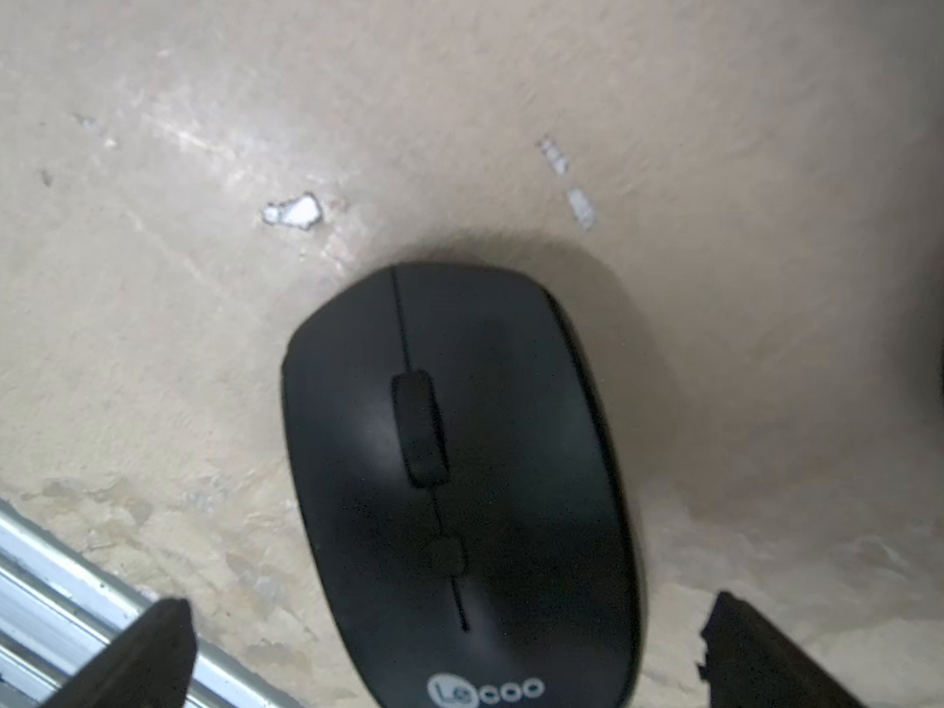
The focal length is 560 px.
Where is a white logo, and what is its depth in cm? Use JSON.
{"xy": [455, 693], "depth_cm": 9.9}
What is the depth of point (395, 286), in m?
0.091
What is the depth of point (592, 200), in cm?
9.6
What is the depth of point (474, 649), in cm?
9.5
